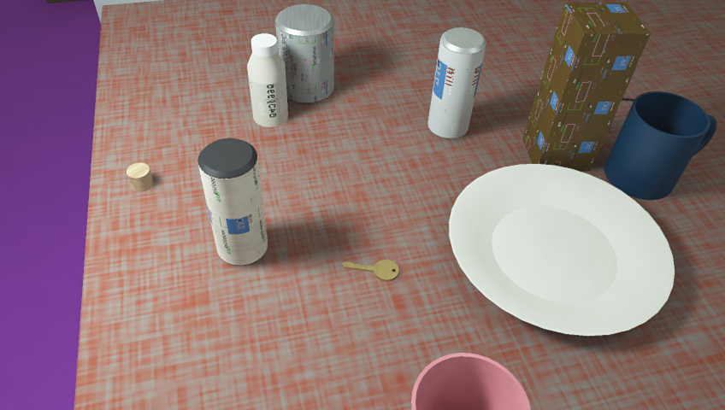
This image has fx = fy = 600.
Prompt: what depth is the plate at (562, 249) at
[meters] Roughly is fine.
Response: 0.65 m

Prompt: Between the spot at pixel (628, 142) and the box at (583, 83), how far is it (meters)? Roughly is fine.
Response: 0.10 m

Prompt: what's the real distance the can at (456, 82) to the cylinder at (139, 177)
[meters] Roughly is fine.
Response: 0.38 m

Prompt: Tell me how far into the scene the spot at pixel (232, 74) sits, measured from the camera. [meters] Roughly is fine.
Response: 0.85 m

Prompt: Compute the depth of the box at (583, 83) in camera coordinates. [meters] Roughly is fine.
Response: 0.64 m

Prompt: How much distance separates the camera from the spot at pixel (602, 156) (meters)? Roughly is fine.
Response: 0.76 m

